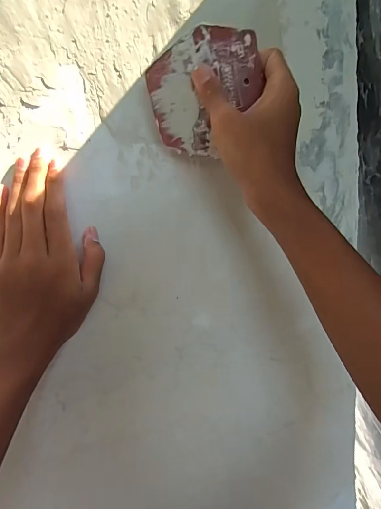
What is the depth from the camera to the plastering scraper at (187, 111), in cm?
28.1
